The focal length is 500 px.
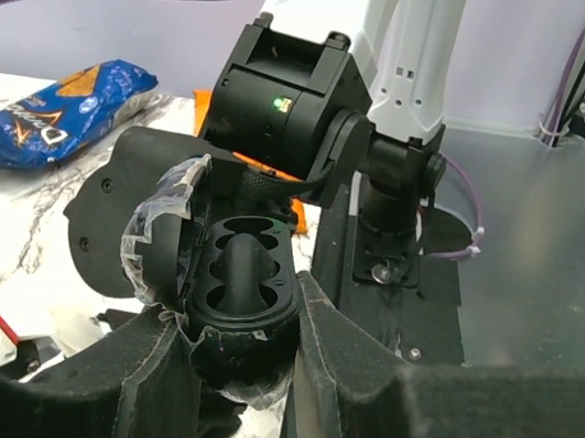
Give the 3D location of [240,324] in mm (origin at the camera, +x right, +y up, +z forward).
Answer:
(-10, -20, 94)

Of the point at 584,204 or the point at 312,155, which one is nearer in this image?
the point at 312,155

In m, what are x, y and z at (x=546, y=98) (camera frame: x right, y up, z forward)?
(0.387, 0.183, 0.775)

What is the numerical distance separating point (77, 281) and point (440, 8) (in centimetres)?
42.5

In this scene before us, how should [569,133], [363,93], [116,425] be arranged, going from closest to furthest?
[116,425] < [363,93] < [569,133]

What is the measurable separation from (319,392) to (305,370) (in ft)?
0.073

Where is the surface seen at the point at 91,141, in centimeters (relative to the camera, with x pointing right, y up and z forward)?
(-28.7, 11.1, 69.9)

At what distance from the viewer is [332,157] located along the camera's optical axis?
248mm

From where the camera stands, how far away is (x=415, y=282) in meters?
0.537

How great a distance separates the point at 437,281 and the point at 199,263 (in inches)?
18.58

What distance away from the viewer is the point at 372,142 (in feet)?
1.648

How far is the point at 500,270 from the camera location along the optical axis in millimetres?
567

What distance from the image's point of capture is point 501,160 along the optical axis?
29.23 inches

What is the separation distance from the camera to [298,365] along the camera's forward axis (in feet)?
0.361

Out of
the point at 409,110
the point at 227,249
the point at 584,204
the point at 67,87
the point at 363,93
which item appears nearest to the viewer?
the point at 227,249

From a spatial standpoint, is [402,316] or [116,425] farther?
[402,316]

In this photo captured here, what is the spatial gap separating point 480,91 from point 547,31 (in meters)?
0.118

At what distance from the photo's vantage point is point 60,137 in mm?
656

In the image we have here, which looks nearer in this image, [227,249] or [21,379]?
[227,249]

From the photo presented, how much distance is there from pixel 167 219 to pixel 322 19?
195 millimetres

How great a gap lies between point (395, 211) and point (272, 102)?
332 mm

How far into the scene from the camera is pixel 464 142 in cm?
77.3

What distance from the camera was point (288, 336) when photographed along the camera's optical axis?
9.9cm
